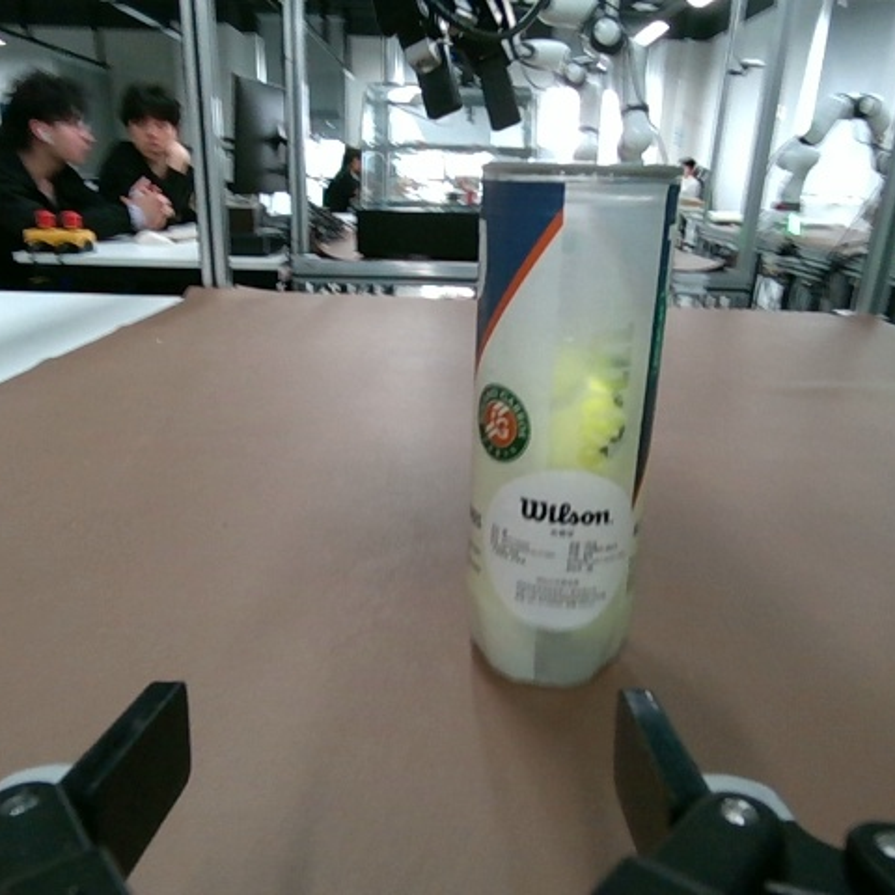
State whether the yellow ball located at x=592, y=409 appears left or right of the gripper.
right
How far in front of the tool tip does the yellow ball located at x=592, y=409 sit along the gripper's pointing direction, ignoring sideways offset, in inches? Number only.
4.3
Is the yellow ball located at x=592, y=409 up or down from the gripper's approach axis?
up
